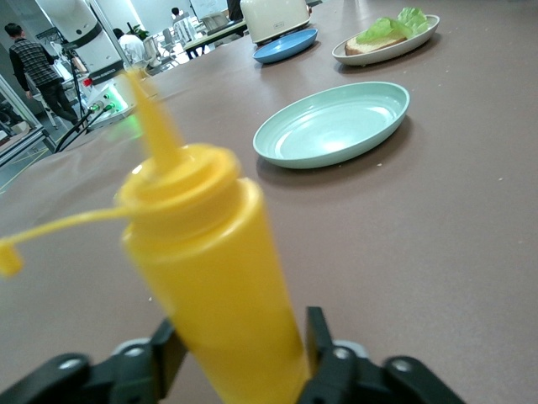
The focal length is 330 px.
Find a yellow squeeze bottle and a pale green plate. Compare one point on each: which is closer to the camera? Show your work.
Yellow squeeze bottle: pixel (198, 243), depth: about 8.4 cm
Pale green plate: pixel (333, 125), depth: about 42.8 cm
Comparison: 8.4 < 42.8
Closer to the camera: yellow squeeze bottle
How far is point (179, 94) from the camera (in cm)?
100.8
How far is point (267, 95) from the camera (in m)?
0.67
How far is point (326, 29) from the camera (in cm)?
100.3
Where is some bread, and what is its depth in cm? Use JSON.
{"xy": [354, 48], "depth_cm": 63.6}
